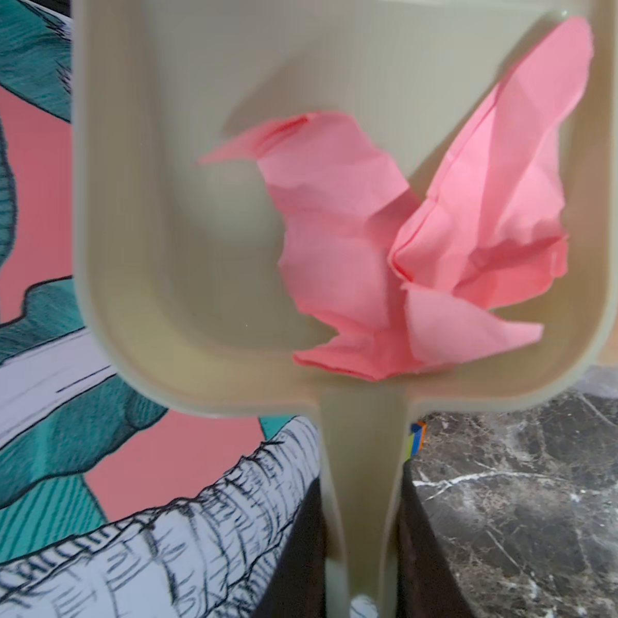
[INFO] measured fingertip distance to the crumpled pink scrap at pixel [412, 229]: 70 mm
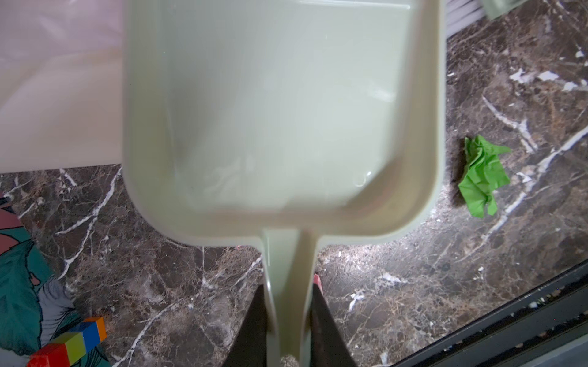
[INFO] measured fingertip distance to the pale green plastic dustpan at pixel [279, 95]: 85 mm
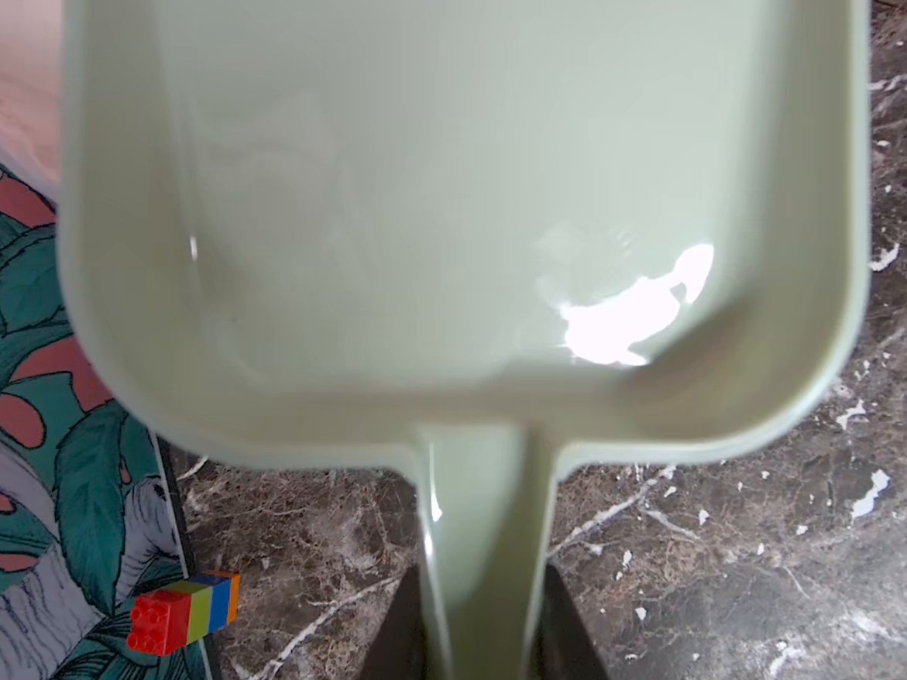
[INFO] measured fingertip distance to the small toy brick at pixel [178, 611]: 380 mm
